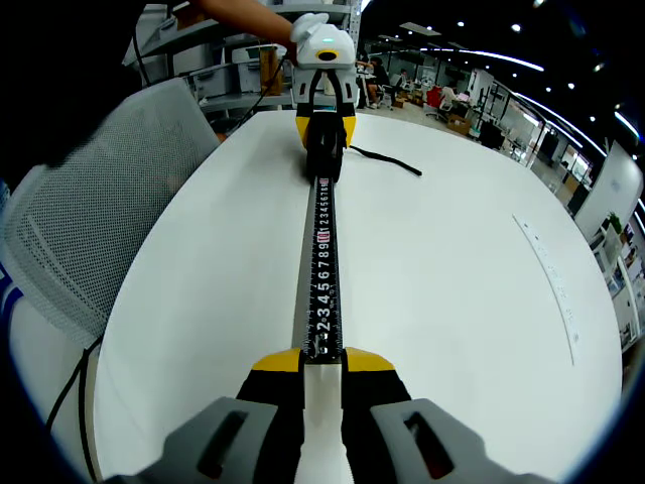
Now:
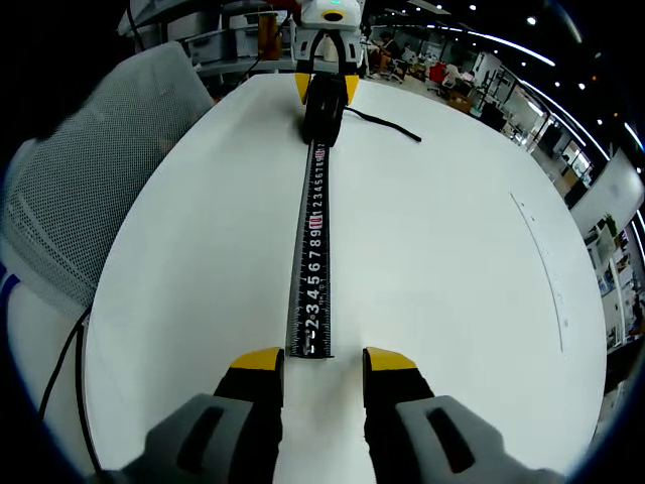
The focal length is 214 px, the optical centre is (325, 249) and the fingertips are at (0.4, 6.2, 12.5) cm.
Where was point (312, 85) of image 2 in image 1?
[312, 125]
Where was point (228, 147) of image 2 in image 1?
[234, 188]
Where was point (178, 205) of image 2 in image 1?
[189, 246]
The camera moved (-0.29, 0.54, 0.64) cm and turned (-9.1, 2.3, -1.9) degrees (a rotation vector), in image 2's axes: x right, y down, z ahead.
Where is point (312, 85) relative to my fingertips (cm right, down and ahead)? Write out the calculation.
In image 1: (312, 125)
Lens distortion: too large to triangulate
Depth: about 19.6 cm
Right of the camera: about -1.5 cm
Down from the camera: about -19.2 cm
Offset = (right, down, depth) - fingertips = (-1.5, -19.2, 19.6) - (0.4, 6.2, 12.5) = (-1.9, -25.4, 7.1) cm
Between the fingers? no
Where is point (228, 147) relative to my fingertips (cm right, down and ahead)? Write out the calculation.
In image 1: (234, 188)
Lens distortion: too large to triangulate
Depth: about 22.4 cm
Right of the camera: about -12.1 cm
Down from the camera: about -12.6 cm
Offset = (right, down, depth) - fingertips = (-12.1, -12.6, 22.4) - (0.4, 6.2, 12.5) = (-12.5, -18.8, 9.9) cm
Between the fingers? no
